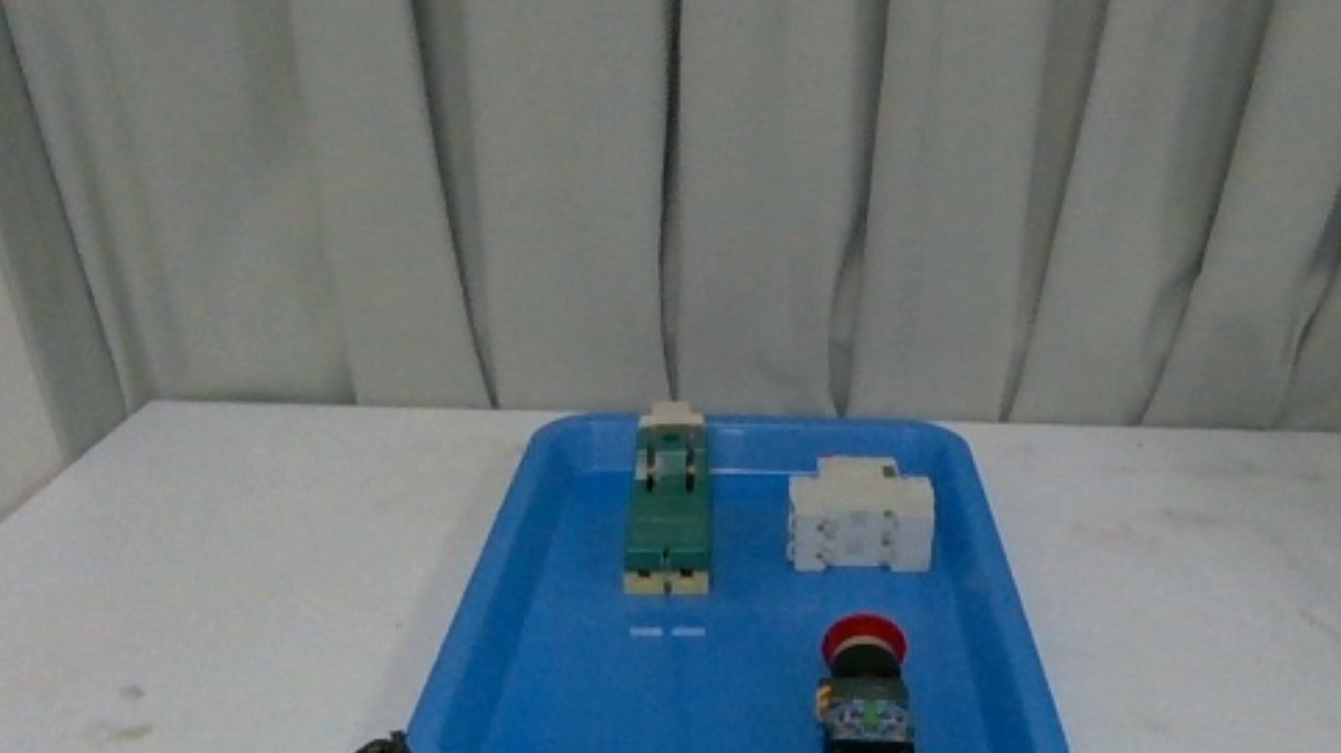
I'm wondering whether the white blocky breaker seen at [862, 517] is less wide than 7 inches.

yes

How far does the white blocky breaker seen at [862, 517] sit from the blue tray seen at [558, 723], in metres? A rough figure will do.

It comes to 0.19 metres.

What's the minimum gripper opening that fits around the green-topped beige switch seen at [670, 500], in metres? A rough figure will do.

Best guess: 0.04 metres.

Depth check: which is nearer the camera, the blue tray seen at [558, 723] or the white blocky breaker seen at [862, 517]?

It looks like the blue tray is nearer.

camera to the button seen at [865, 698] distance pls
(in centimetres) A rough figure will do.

Roughly 46 centimetres.

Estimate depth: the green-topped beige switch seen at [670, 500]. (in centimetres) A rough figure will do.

Maybe 60 centimetres.

